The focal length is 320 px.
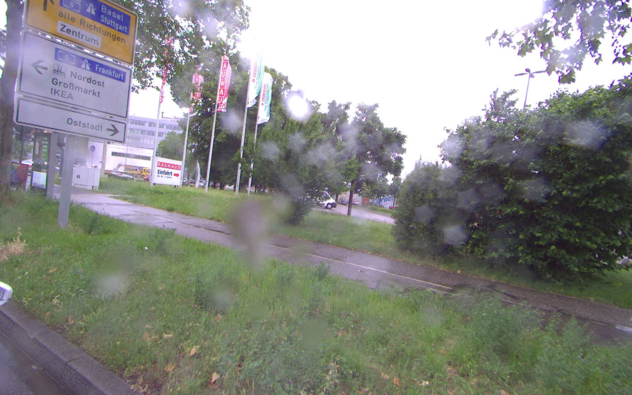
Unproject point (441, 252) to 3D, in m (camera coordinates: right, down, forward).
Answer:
(3.90, 1.41, 10.22)

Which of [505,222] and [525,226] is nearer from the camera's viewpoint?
[525,226]

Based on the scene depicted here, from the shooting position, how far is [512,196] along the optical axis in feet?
26.8

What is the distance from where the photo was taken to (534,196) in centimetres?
749

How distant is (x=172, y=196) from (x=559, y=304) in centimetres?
1722

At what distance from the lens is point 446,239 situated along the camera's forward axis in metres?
9.38

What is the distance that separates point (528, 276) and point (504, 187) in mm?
2600

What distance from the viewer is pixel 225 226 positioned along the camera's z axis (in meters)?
11.8

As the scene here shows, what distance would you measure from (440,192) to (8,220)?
34.3ft

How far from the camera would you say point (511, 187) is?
26.8 ft

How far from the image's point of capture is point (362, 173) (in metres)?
18.0

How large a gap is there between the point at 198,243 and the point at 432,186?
21.3ft

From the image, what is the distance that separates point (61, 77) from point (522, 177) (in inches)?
453

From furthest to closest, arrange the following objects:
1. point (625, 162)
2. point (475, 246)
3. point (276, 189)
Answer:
1. point (276, 189)
2. point (475, 246)
3. point (625, 162)

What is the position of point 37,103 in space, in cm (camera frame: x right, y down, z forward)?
(-542, -192, 630)

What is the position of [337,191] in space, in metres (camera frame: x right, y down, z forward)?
(0.78, -0.57, 12.93)

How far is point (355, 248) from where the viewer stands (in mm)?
9882

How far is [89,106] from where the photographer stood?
22.9 ft

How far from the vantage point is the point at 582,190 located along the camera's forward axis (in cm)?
707

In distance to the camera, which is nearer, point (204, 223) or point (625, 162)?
point (625, 162)

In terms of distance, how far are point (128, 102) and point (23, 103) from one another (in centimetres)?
187

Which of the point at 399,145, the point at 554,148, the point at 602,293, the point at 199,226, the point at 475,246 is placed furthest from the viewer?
the point at 399,145
